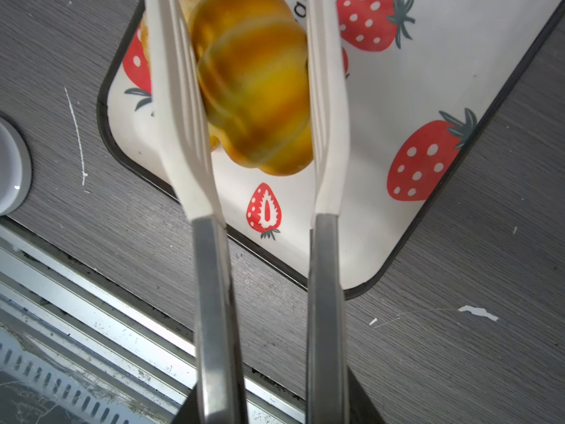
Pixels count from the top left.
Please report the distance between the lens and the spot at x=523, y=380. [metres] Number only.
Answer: 0.24
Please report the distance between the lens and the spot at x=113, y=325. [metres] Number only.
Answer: 0.25
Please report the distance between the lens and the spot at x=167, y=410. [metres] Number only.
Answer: 0.25
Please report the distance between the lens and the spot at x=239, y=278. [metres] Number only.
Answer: 0.24
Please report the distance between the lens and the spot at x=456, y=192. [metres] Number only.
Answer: 0.22
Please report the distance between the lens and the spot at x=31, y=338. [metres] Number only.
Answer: 0.25
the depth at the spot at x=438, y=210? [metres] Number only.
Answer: 0.22
